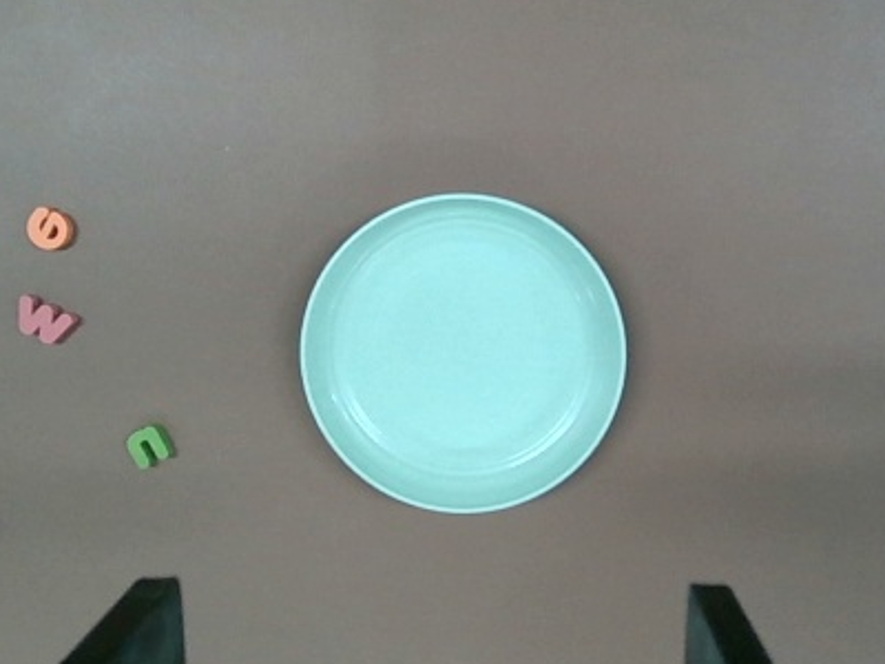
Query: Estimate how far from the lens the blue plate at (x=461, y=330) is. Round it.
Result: Roughly 54 centimetres
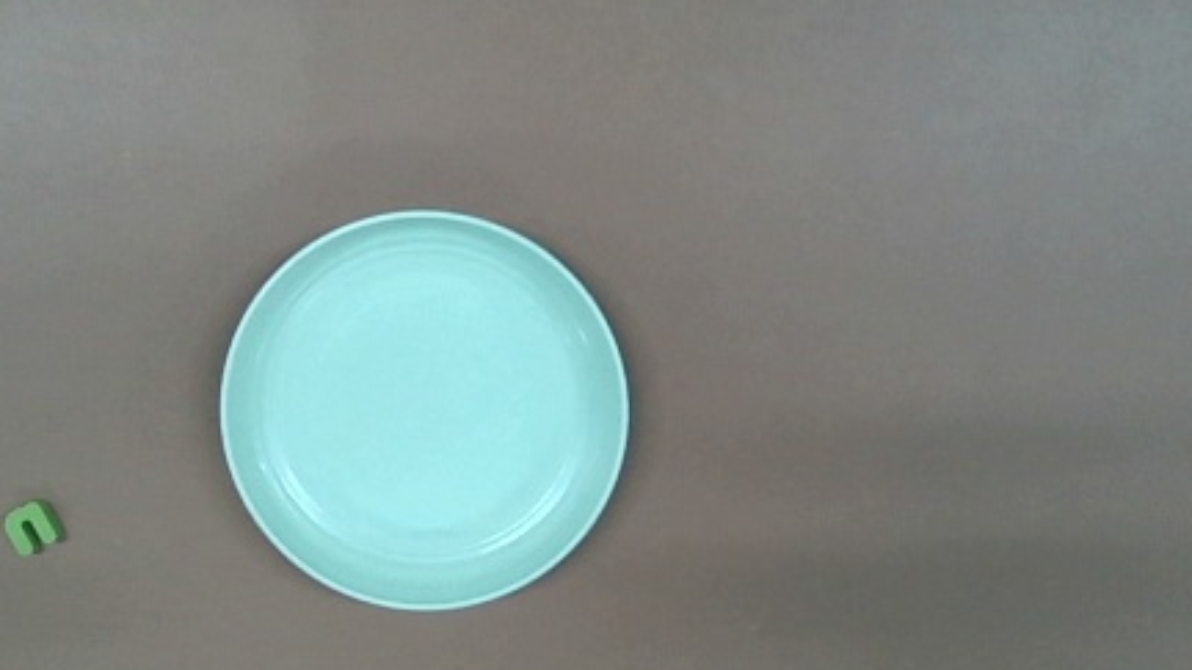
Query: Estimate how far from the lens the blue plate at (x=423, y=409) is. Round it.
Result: Roughly 54 centimetres
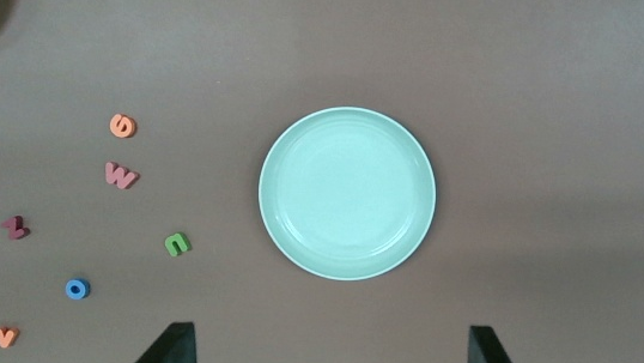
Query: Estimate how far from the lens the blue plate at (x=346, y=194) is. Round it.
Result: Roughly 54 centimetres
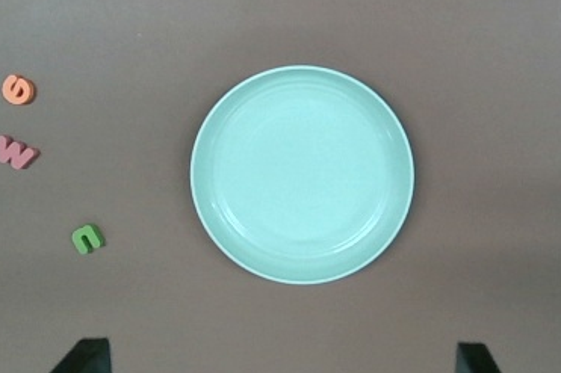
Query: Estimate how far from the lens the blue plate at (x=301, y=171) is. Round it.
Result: Roughly 54 centimetres
